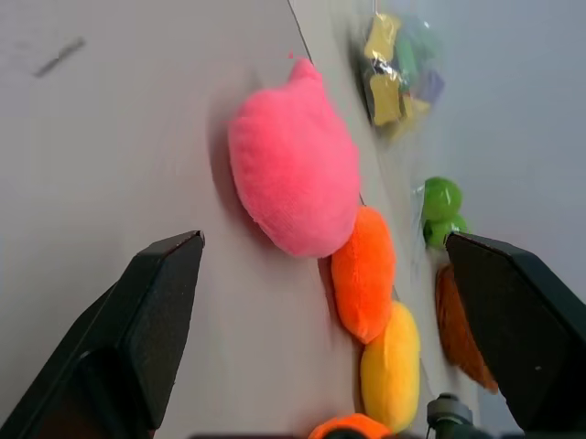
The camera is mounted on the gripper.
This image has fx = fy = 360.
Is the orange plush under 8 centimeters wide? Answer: Yes
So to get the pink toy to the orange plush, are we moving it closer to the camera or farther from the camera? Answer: Farther
